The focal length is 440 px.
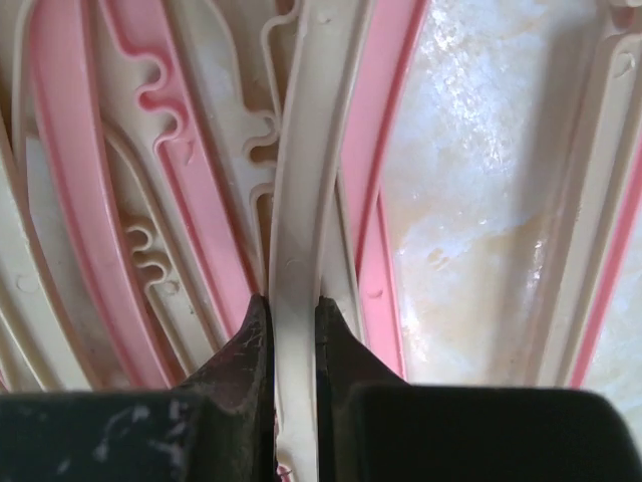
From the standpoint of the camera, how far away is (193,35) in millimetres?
122

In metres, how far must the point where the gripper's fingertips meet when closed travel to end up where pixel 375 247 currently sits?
0.03

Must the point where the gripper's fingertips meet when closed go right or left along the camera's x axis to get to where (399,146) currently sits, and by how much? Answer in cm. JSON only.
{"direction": "right", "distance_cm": 3.2}

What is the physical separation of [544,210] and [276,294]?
10.0 centimetres

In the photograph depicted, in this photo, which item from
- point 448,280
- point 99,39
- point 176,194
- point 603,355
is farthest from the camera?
point 603,355

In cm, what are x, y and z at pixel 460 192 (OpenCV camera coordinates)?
(4.9, -1.7, 15.1)

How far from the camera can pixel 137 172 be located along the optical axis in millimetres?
138

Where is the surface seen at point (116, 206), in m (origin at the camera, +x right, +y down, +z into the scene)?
(-0.069, -0.012, 0.146)

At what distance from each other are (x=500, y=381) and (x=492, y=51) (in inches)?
5.81

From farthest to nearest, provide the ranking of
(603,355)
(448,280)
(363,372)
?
1. (603,355)
2. (448,280)
3. (363,372)

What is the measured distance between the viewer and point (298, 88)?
0.370 ft

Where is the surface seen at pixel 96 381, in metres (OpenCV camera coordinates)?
(-0.093, 0.058, 0.177)

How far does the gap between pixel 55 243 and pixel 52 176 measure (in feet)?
0.11

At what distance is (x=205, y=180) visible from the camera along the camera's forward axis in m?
0.14

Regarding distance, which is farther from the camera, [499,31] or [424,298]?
[424,298]

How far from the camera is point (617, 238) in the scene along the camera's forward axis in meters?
0.16

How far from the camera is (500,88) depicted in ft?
0.44

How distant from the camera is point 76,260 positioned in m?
0.16

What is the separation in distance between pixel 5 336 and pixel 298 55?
0.15 metres

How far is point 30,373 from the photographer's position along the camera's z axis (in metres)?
0.17

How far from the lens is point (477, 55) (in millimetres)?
128

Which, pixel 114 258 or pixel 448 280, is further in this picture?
pixel 448 280

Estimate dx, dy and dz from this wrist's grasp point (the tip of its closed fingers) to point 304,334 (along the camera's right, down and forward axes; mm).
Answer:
(1, 9, -8)

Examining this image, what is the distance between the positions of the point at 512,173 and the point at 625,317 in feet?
0.31

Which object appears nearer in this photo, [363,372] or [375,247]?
[363,372]

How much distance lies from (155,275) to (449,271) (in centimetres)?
11.2

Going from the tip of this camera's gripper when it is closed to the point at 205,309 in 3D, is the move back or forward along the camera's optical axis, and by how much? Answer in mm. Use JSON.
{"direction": "forward", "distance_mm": 19}
